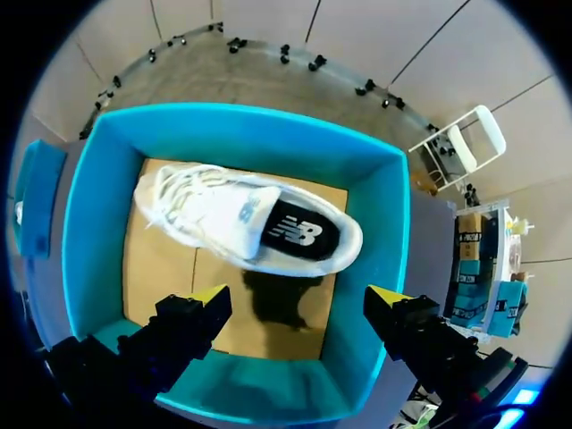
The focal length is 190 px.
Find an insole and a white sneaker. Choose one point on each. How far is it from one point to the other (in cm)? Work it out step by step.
Insole: pixel (297, 231), depth ≈ 22.3 cm
White sneaker: pixel (263, 223), depth ≈ 14.2 cm
Gap across the image ≈ 2.8 cm
Depth gap = 22.3 − 14.2 = 8.1 cm
Distance = √(gap across the image² + depth gap²) = √(2.8² + 8.1²) = 8.6 cm
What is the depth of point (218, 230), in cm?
14.9
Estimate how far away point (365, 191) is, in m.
0.23
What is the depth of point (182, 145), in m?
0.20
